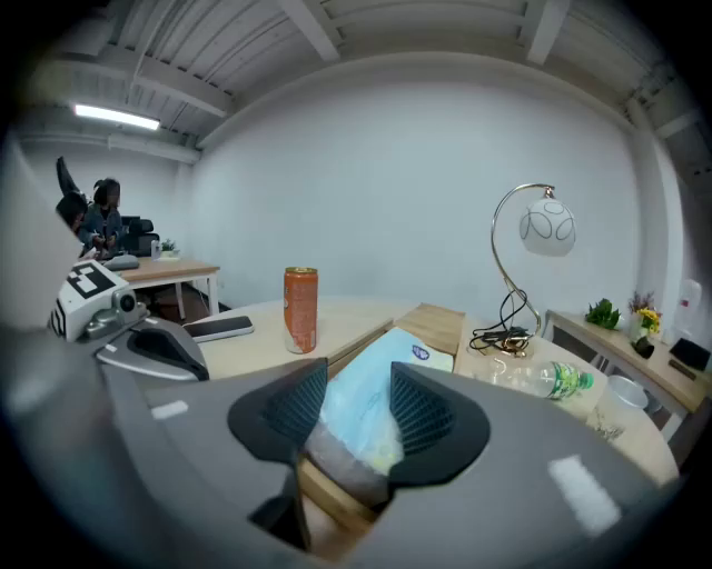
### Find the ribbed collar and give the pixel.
Not visible

### Point to a tissue pack.
373,416

### Is pixel 350,380 nearer to the point the photo was taken from than pixel 439,380? True or false?
False

